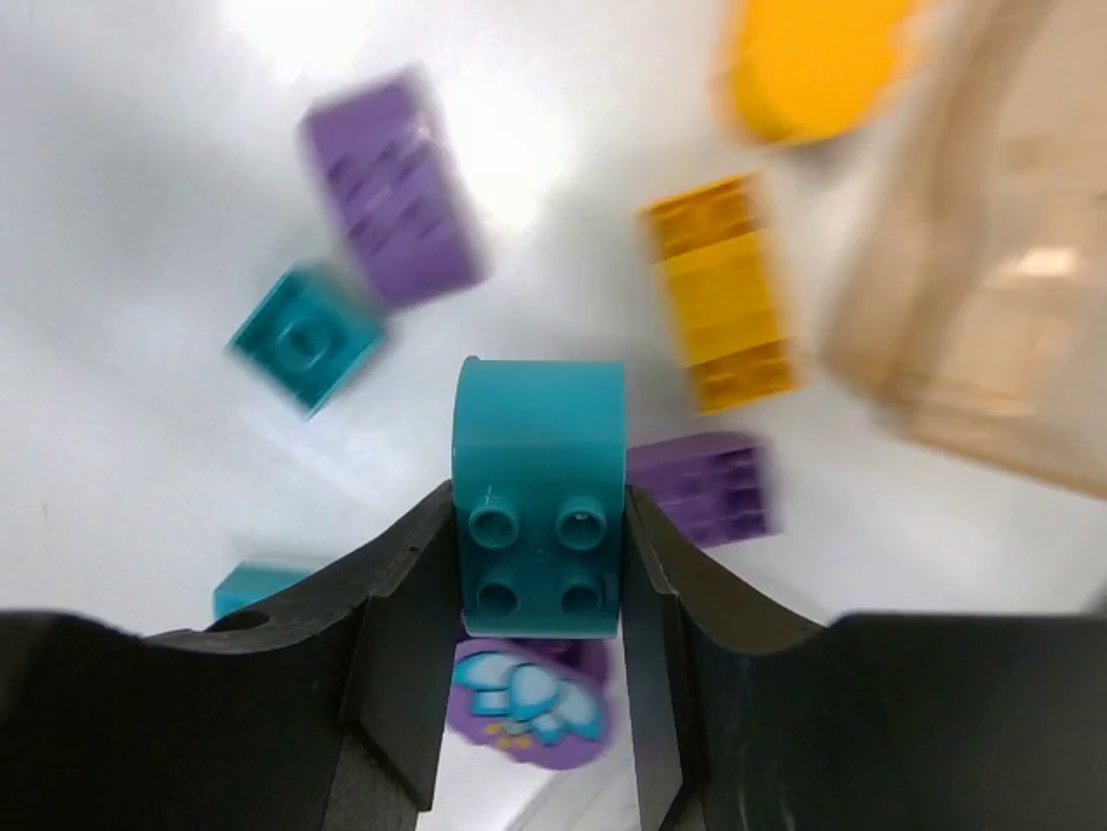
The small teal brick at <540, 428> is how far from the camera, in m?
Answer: 0.12 meters
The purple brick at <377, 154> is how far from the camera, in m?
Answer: 0.18 meters
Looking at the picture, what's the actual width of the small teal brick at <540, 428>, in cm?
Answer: 3 centimeters
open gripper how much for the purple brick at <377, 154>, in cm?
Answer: 3 centimeters
